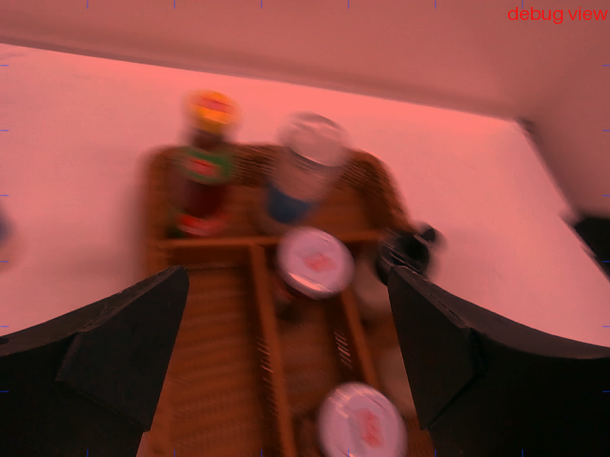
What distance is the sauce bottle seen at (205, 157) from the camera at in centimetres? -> 28.6
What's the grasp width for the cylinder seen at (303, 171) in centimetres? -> 6.4
